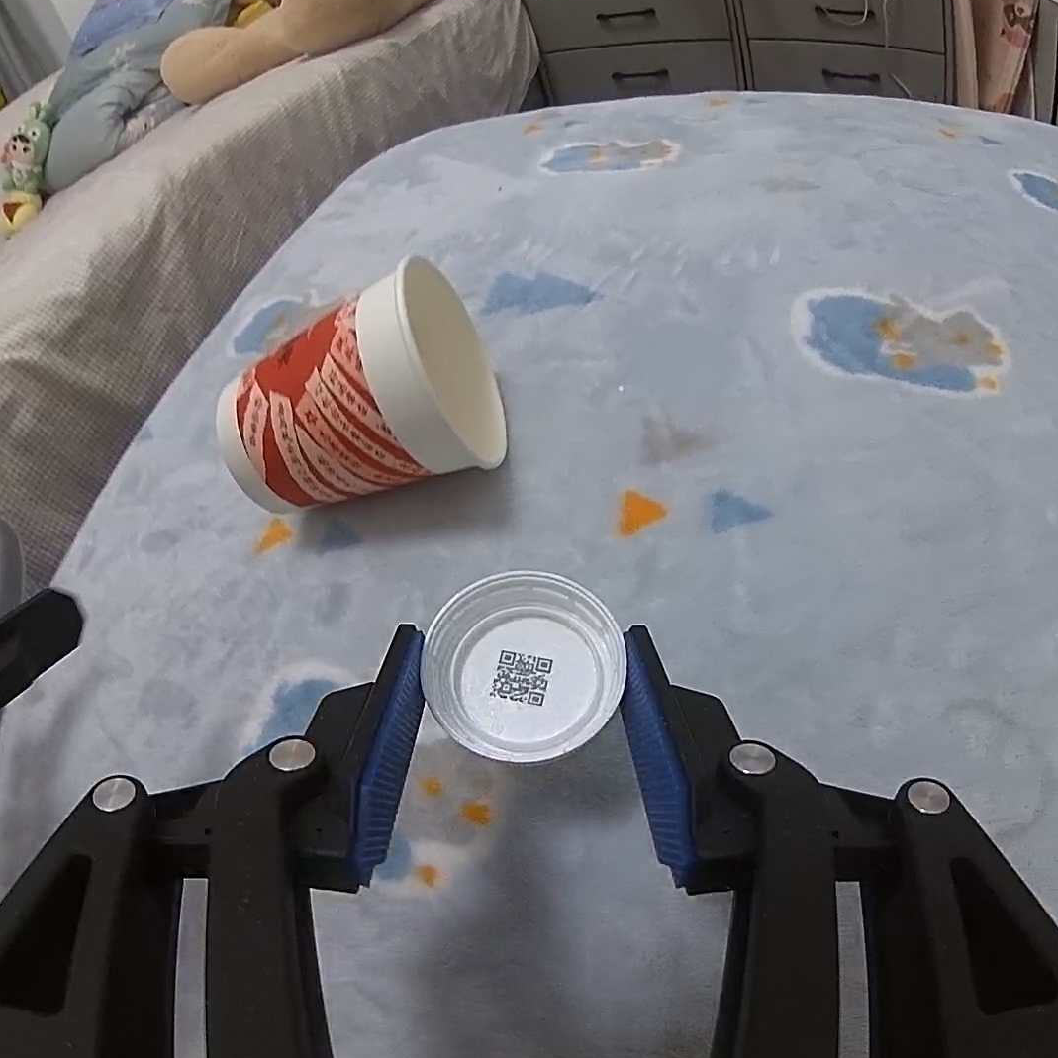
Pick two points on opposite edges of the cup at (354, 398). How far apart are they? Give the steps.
Real span ≈ 5.8 cm
Edges: (335, 307), (375, 491)
Apparent span = √((375 − 335)² + (491 − 307)²) = 188 px
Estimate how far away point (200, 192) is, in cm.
54.1
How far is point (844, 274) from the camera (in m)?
0.218
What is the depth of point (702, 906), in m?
0.110
